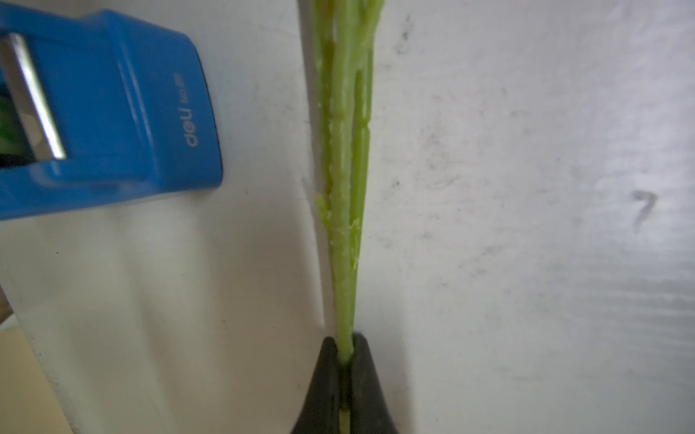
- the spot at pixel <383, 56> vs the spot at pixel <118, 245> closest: The spot at pixel <383, 56>.
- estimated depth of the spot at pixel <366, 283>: 9 centimetres.
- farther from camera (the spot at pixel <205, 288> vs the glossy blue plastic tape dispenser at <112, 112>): The spot at pixel <205, 288>.
